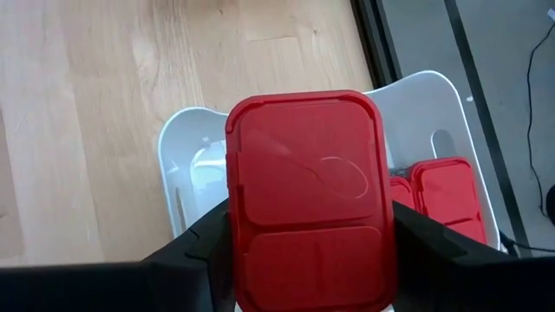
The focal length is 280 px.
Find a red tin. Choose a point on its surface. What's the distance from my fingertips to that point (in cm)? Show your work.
Where the fingertips would meet: at (307, 205), depth ~ 10.9 cm
Red tin: at (308, 199), depth ~ 7.5 cm
Forward = object depth - fingertip depth = 7.5 - 10.9 = -3.4 cm
Right of the fingertips ~ -0.3 cm
Down from the fingertips ~ -0.7 cm
Straight-line distance = sqrt(forward**2 + right**2 + down**2) = sqrt((-3.4)**2 + (-0.3)**2 + (-0.7)**2) = 3.5 cm
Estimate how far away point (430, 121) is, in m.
0.207
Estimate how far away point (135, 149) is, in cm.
21.6
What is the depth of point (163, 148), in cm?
14.8
